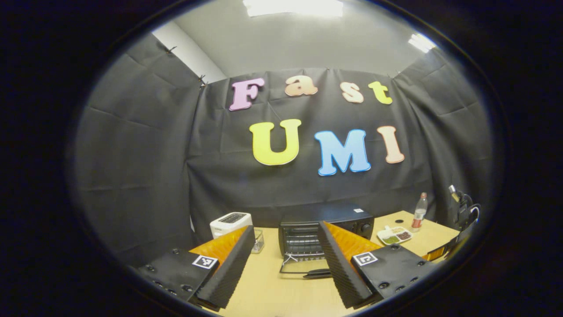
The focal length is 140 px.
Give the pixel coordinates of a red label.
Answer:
[417, 223]

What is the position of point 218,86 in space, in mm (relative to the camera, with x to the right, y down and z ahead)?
(-644, -859, 1147)

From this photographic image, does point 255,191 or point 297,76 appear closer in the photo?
point 255,191

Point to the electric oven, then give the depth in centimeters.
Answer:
[305,230], 62.4 centimeters

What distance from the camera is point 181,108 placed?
2.844ft

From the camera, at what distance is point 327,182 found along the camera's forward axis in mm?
845

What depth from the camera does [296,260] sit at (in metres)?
0.407

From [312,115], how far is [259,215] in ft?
2.869

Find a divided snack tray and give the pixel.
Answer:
(395, 236)

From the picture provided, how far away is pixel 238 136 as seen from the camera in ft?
3.218

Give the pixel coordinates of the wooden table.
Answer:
[272,295]

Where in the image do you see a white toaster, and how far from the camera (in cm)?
(229, 222), 54.7 cm

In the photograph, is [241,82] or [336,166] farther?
[241,82]

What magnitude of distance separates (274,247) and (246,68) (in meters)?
2.987

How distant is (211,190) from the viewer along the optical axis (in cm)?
88.8

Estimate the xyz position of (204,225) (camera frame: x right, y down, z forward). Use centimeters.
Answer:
(-57.8, 55.0, 83.6)

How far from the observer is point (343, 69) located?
1072mm

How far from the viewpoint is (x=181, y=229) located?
66.1 cm

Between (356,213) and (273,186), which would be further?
(273,186)

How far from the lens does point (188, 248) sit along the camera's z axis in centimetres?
62.8

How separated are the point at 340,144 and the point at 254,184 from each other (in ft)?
2.119

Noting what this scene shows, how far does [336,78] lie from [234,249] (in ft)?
4.798
